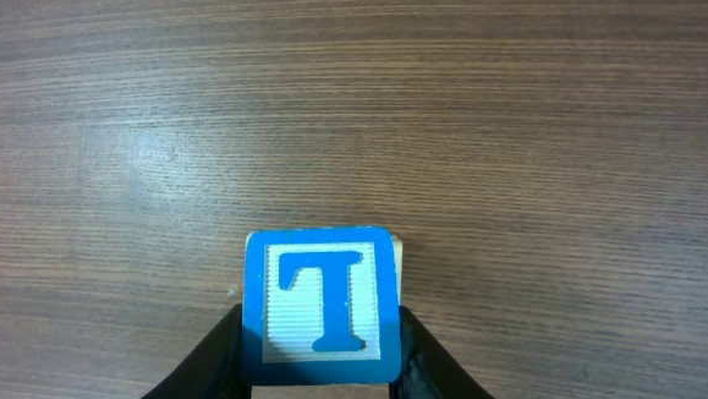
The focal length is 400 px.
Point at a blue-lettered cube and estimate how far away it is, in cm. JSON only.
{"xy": [320, 338], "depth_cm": 7.9}
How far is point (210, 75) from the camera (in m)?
0.235
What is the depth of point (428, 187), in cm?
20.9
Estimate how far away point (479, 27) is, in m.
0.213
